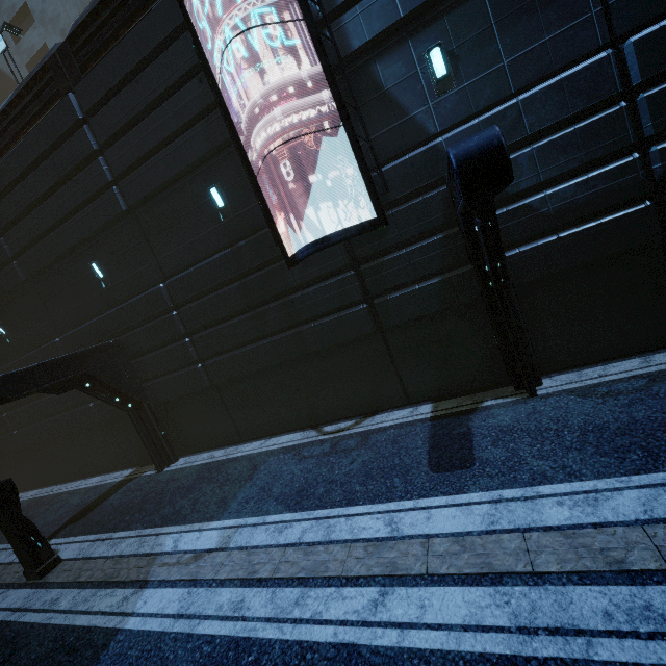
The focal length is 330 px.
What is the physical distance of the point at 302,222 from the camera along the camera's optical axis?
8.56m

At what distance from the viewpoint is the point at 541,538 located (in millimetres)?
4160

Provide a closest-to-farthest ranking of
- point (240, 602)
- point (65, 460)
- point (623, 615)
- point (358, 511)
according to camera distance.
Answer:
point (623, 615) < point (240, 602) < point (358, 511) < point (65, 460)

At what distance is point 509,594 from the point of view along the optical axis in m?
3.73

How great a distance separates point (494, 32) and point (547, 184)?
10.3 feet

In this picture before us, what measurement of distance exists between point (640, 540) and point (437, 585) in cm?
232

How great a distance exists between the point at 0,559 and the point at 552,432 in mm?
15500

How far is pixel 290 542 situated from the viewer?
5.91 meters

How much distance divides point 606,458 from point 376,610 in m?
3.96

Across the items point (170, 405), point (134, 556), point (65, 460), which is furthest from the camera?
point (65, 460)

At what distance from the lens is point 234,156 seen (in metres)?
8.88

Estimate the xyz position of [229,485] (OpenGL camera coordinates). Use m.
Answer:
(-2.76, -4.06, -8.87)

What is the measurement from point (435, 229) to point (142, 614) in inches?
366

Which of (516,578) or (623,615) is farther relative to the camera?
(516,578)

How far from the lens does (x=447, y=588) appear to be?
4.07 m

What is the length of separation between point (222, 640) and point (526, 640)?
3841 millimetres

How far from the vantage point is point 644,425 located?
5.29 meters

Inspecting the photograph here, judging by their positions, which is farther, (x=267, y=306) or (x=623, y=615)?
(x=267, y=306)

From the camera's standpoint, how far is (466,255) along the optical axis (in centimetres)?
758

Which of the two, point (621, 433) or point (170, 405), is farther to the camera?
point (170, 405)

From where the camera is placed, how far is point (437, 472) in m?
6.12

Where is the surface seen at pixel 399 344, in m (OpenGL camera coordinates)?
(1.76, -0.32, -8.86)

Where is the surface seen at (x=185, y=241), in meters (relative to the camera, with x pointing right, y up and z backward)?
(-4.45, 2.75, -10.07)
